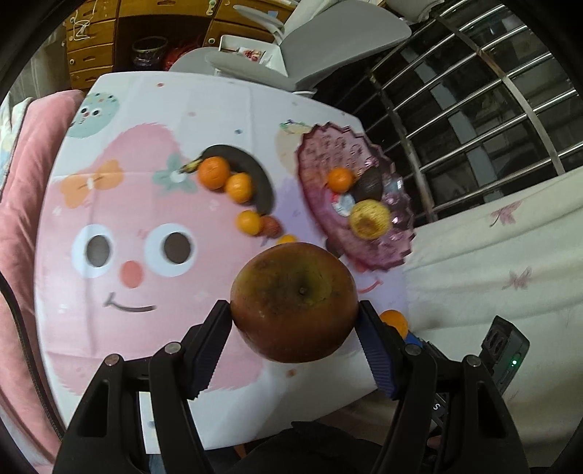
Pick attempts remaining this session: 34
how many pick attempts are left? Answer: 34 pick attempts
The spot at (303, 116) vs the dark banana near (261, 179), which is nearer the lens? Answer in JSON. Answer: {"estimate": "dark banana near (261, 179)"}
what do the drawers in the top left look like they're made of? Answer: Light wood
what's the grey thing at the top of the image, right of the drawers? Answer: A grey chair
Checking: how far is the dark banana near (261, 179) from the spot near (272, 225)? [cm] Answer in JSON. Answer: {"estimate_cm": 7.2}
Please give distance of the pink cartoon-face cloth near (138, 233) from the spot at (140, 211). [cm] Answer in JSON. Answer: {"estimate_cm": 3.0}
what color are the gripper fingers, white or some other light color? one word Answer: Black
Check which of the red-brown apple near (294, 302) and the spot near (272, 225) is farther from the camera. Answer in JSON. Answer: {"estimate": "spot near (272, 225)"}
